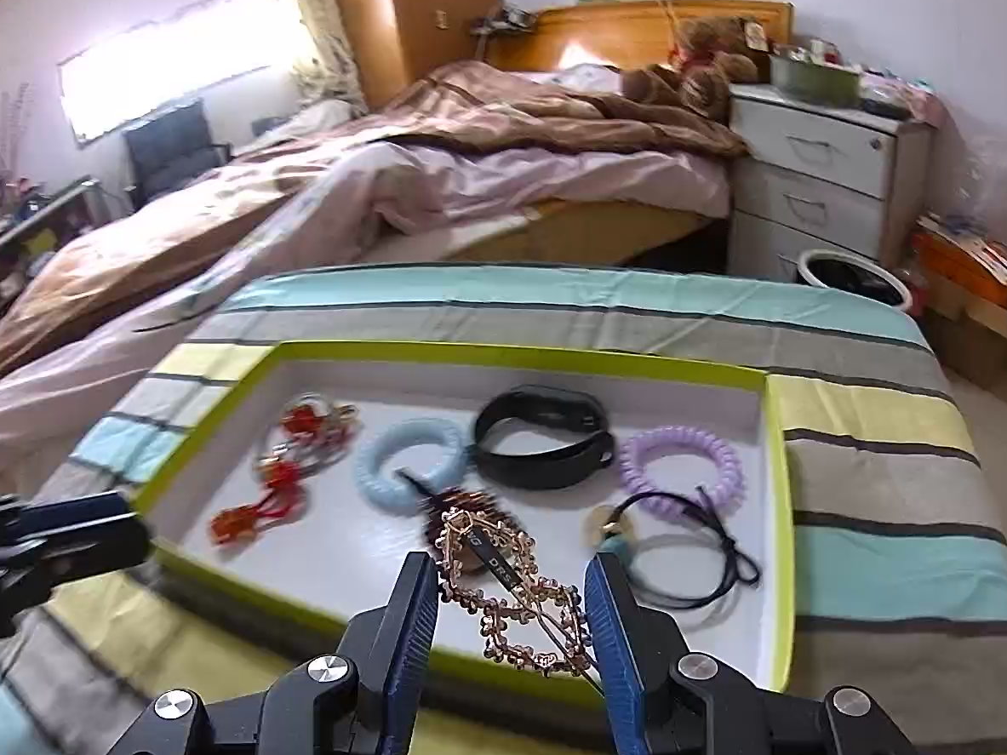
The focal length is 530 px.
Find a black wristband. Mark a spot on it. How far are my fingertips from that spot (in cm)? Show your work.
Where the fingertips would meet: at (511, 582), depth ≈ 12.9 cm
Black wristband: at (541, 406), depth ≈ 24.9 cm
Ahead = object depth - fingertip depth = 24.9 - 12.9 = 12.0 cm
Right of the fingertips ≈ 1.6 cm
Down from the fingertips ≈ -5.1 cm
Total distance = sqrt(ahead^2 + right^2 + down^2) = sqrt(12.0^2 + 1.6^2 + (-5.1)^2) = 13.1 cm
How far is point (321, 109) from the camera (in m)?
2.15
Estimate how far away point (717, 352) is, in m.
0.28
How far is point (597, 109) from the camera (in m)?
1.10
